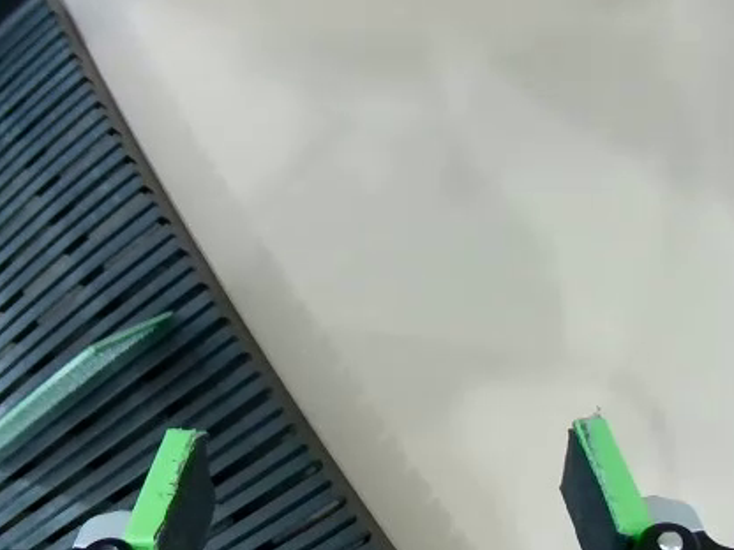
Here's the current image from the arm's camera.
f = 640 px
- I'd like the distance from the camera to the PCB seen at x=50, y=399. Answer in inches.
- It's roughly 9.5 inches from the lens.
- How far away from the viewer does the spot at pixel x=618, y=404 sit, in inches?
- Its depth is about 9.2 inches.
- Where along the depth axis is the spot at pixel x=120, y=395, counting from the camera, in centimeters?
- 24.3 centimeters.
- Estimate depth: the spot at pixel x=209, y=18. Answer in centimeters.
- About 27.7 centimeters from the camera.
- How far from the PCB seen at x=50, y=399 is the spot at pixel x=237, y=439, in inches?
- ~3.3 inches
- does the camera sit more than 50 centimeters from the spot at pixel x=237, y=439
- No.
